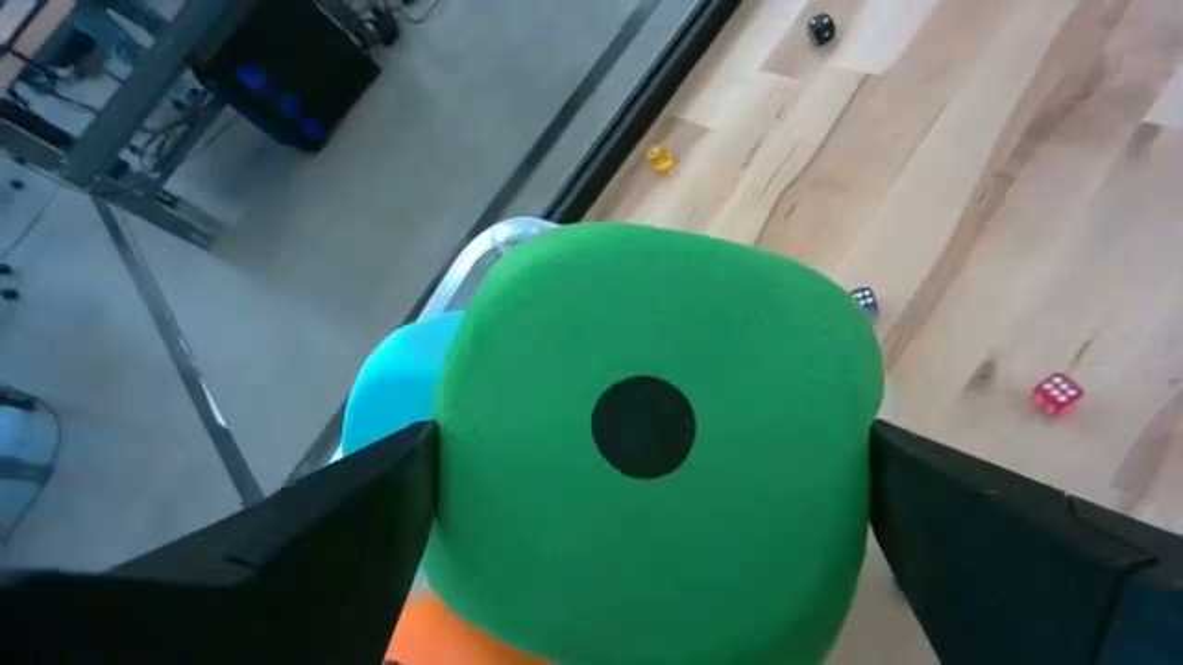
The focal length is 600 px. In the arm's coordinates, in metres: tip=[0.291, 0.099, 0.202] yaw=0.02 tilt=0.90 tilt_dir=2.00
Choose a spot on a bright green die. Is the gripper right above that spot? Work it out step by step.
Bright green die: at (657, 425)
Going straight down, the gripper lands at: (652, 442)
Error right in the picture: about 0.005 m
Error up in the picture: about 0.000 m
Picture right, in the arm's axes = (cos(yaw), sin(yaw)) = (cos(0.02), sin(0.02)) = (1.000, 0.020)
Picture up, in the arm's axes = (-sin(yaw), cos(yaw)) = (-0.020, 1.000)
Move = error right * picture right + error up * picture up = 0.005 * (1.000, 0.020) + 0.000 * (-0.020, 1.000) = (0.005, 0.000) m
Target = tip + move = (0.291, 0.099) + (0.005, 0.000) = (0.296, 0.099) m
Distance to move = sqrt(0.005^2 + 0.000^2) = 0.005 m
Lined up (within 0.02 m)? 0.005 < 0.02, so yes
